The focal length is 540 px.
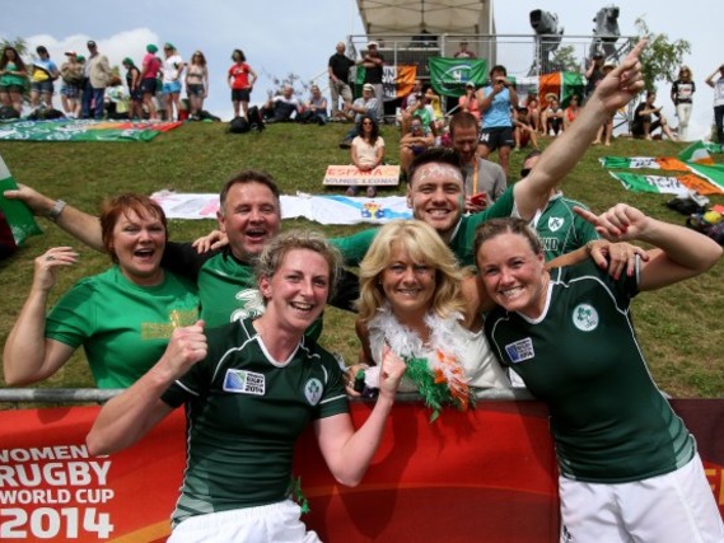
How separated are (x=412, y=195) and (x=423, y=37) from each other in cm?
2082

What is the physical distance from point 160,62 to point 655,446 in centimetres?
1735

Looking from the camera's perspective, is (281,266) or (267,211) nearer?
(281,266)

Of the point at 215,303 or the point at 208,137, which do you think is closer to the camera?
the point at 215,303

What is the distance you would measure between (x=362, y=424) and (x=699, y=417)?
1.68 m

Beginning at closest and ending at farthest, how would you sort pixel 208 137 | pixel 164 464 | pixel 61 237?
pixel 164 464
pixel 61 237
pixel 208 137

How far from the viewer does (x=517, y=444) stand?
2.64 meters

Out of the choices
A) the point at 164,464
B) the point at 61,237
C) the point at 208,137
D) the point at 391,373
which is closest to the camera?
the point at 391,373

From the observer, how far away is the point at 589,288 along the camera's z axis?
2.39 meters

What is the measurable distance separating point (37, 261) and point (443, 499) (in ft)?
7.35

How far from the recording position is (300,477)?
2.63 metres

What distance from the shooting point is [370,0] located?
23.4 meters

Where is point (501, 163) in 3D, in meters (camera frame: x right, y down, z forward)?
(2.80, -2.16, 10.64)

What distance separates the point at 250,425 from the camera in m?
2.22

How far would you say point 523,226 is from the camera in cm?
245

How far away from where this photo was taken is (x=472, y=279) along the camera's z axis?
2757 mm

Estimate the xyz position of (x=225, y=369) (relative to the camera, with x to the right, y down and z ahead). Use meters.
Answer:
(-0.57, 0.41, 2.25)

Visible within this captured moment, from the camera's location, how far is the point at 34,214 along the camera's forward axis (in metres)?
3.23

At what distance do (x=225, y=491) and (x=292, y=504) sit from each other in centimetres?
31

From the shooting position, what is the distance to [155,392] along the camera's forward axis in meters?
2.03

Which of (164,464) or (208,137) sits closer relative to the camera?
(164,464)

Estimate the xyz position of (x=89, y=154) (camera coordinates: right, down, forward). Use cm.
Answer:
(-666, -287, 1338)

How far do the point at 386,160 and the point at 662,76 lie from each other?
92.8ft
